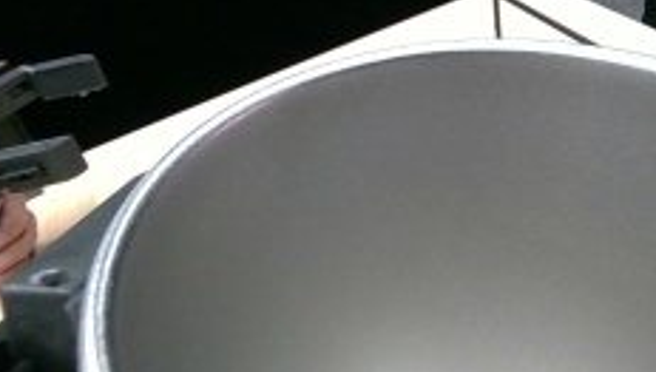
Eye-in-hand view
Q1. Work out whether the point at (478,310) or the point at (7,237) is the more distant one.
A1. the point at (7,237)

Q2. Calculate the distance from the point at (7,237) to the point at (546,279).
A2. 15.8 in

Q3. What's the distance to the point at (52,180) from the camera position?
A3. 13.9 in

Q4. How far into the scene is the point at (523,322), counting from the camera?
A4. 3.9 in

Q5. need distance the point at (478,310) to the point at (52,180)
A5. 12.1 in

